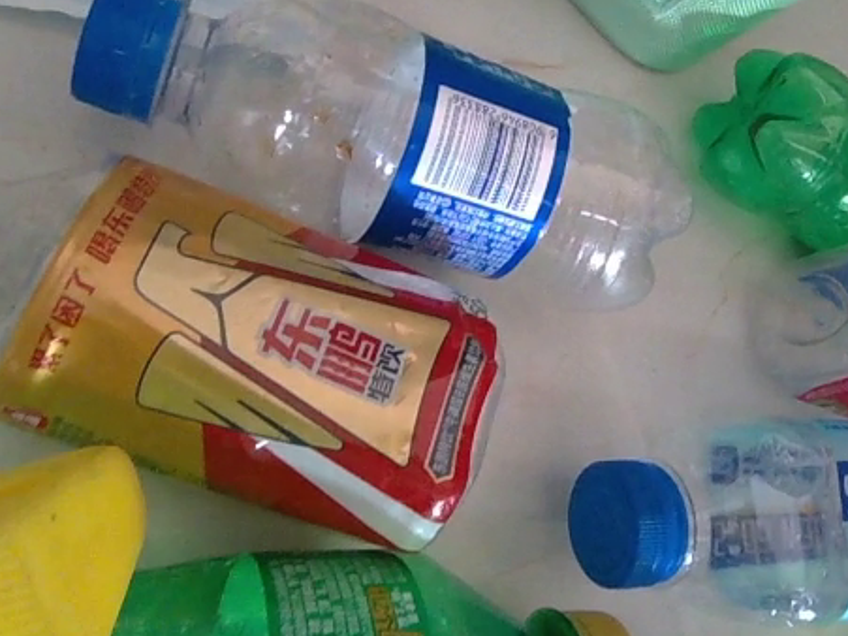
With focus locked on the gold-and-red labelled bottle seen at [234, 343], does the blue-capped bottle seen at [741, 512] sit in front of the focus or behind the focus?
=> Behind the focus
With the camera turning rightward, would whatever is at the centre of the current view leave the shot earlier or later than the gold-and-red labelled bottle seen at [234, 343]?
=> Later
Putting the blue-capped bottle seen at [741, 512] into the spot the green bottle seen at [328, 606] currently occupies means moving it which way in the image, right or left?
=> Left
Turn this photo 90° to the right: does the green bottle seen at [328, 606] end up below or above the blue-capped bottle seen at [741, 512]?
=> Above
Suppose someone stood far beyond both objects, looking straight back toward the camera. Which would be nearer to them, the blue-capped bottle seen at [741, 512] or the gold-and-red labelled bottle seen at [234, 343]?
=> The blue-capped bottle
